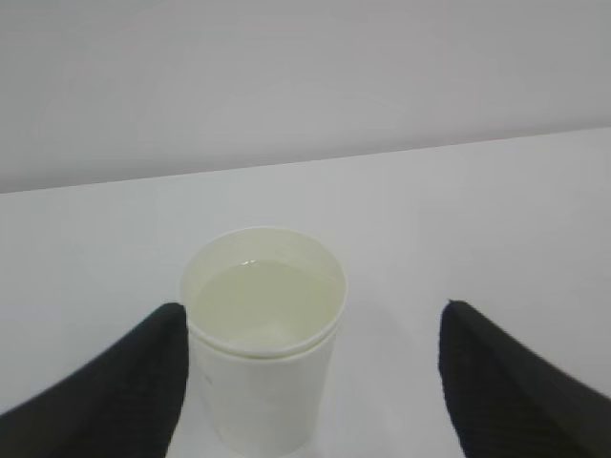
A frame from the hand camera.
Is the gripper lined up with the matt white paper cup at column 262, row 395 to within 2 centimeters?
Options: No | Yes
No
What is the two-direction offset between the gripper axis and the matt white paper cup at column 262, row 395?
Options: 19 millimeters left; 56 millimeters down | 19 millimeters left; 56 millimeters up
19 millimeters left; 56 millimeters down
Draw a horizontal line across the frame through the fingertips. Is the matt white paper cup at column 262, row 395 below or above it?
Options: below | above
below
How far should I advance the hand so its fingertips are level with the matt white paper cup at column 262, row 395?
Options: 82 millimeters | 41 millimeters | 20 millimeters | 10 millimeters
41 millimeters
